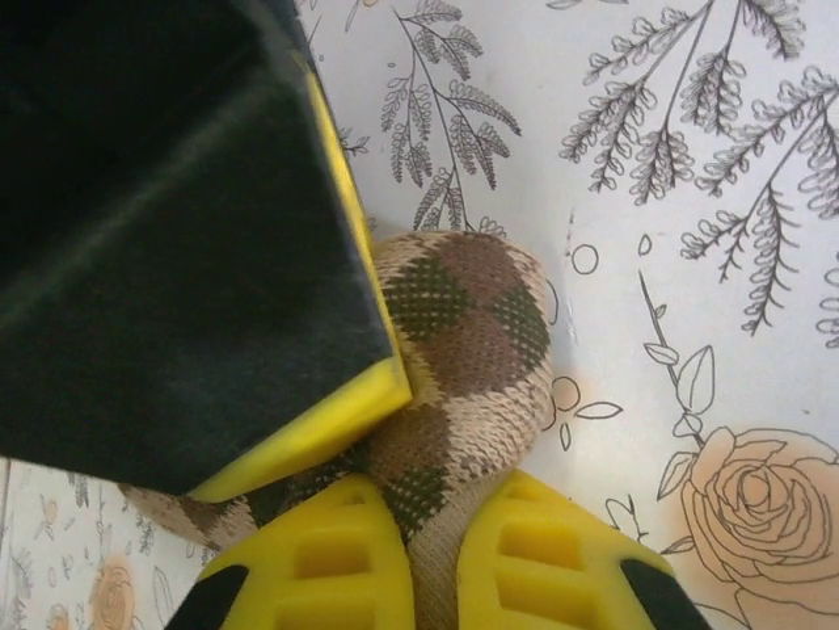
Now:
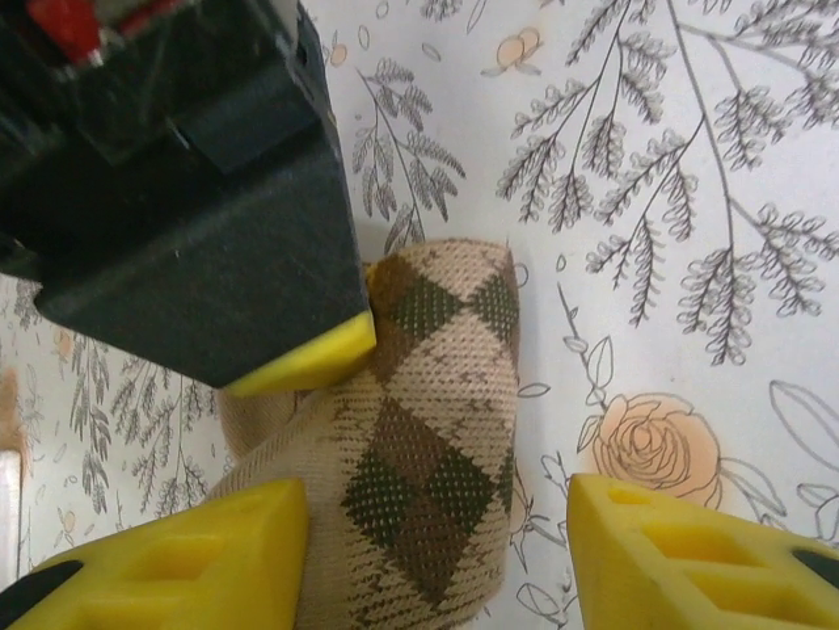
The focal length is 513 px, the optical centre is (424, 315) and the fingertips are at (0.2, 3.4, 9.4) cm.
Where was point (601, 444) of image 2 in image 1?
[693, 491]
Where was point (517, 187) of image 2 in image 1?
[588, 146]
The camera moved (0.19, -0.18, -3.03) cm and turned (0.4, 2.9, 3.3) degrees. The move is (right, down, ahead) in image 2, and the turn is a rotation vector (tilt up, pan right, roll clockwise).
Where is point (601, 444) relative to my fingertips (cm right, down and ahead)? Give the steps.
In image 1: (693, 491)
Lens distortion: small
With the camera's turn undone = (693, 491) rotated by (-0.4, -2.9, -3.3) degrees = (671, 476)
Parallax in x = 671 - 601 = 70 px
Pixels from centre = 671 - 424 = 247 px
Depth = (focal length * move right - pixels from centre * move ahead) / parallax = (513 * 0.19 - 247 * (-3.03)) / 70 = (97.47 - (-748.41)) / 70 = 845.88 / 70 = 12.1 cm
Right of the camera = (x - centre x) * depth / focal length = (601 - 424) * 12.1 / 513 = 4.2 cm
Down from the camera = (y - centre y) * depth / focal length = (444 - 315) * 12.1 / 513 = 3.0 cm
From the fingertips = (right, down, depth) - fingertips = (4.2, 3.0, 12.1) - (0.2, 3.4, 9.4) = (4.0, -0.4, 2.7) cm
Is that point where the fingertips would close? no
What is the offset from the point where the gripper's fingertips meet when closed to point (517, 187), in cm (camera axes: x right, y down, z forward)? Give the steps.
In image 1: (588, 146)
Lens distortion: small
With the camera's turn undone = (588, 146) rotated by (-0.4, -2.9, -3.3) degrees = (550, 144)
Parallax in y = 144 - 187 = -43 px
Pixels from centre = 144 - 315 = -171 px
Depth = (focal length * move down - pixels from centre * move ahead) / parallax = (513 * (-0.18) - (-171) * (-3.03)) / (-43) = (-92.34 - 518.13) / (-43) = -610.47 / (-43) = 14.2 cm
Right of the camera = (x - centre x) * depth / focal length = (517 - 424) * 14.2 / 513 = 2.6 cm
Down from the camera = (y - centre y) * depth / focal length = (187 - 315) * 14.2 / 513 = -3.5 cm
From the fingertips = (right, down, depth) - fingertips = (2.6, -3.5, 14.2) - (0.2, 3.4, 9.4) = (2.4, -6.9, 4.8) cm
Is that point where the fingertips would close? no
